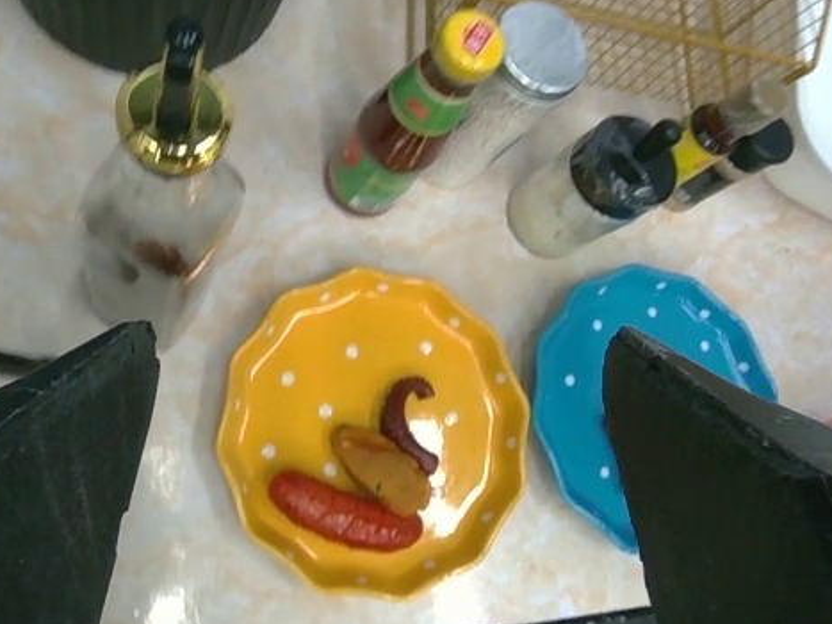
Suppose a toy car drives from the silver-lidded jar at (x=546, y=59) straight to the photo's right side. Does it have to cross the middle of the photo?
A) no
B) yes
A)
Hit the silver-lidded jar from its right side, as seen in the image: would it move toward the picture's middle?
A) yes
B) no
A)
